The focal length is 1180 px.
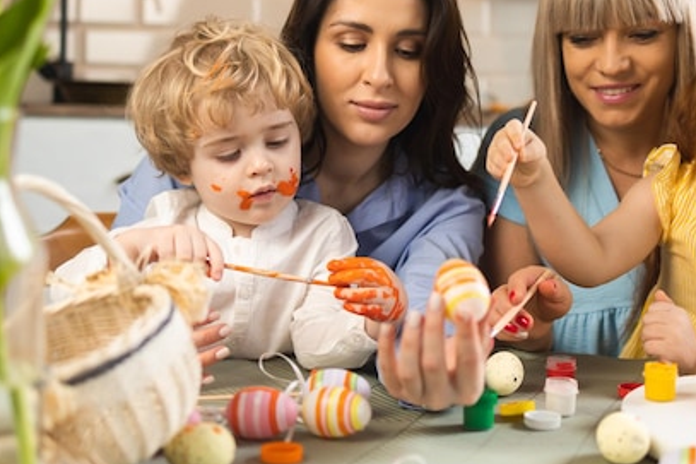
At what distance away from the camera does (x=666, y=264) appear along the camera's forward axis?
1677 millimetres

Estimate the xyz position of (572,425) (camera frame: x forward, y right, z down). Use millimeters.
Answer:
(1157, 220, 190)

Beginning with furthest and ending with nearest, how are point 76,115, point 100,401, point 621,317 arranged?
point 76,115
point 621,317
point 100,401

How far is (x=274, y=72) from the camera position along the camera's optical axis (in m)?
1.55

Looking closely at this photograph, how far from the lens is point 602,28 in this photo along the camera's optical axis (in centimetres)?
175

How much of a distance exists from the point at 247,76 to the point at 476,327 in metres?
0.59

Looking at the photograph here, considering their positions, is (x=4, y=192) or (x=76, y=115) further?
(x=76, y=115)

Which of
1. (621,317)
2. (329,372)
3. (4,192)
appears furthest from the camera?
(621,317)

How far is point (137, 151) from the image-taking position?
9.60 ft

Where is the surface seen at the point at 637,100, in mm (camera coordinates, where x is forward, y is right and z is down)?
(1783, 442, -202)

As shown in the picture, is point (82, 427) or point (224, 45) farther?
point (224, 45)

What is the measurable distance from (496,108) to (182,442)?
94.9 inches

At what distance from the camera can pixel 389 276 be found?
4.34 ft

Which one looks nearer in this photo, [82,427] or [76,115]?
[82,427]

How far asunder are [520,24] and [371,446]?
2.62 m

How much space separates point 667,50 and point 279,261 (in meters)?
0.68

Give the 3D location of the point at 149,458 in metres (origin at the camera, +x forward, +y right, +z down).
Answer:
(1.00, -0.16, 0.19)

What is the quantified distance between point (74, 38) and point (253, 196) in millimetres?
2072

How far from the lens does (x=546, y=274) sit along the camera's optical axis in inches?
56.1

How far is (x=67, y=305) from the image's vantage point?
3.43 feet

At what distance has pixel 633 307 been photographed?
1.87 metres

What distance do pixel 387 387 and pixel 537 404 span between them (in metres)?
0.17

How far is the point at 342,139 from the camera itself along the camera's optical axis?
183 centimetres
